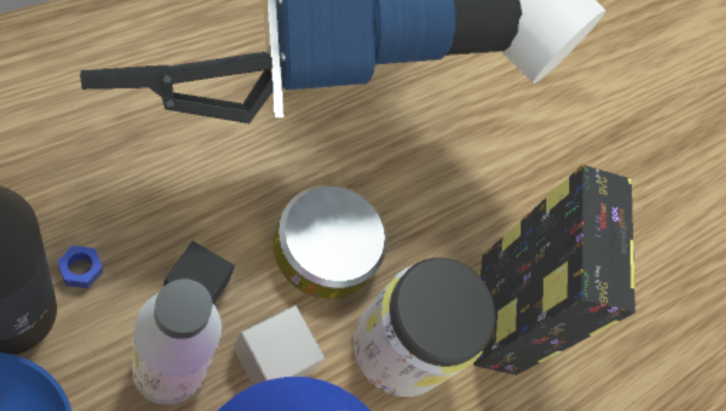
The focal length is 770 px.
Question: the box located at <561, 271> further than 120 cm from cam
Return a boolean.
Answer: false

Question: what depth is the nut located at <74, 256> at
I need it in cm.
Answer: I'd say 55 cm.

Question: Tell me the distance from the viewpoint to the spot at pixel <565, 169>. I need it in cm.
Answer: The spot at pixel <565, 169> sits about 72 cm away.

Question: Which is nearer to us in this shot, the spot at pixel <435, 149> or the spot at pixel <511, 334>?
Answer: I'd say the spot at pixel <511, 334>.

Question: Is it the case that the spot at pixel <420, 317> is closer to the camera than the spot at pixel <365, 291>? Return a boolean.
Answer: true

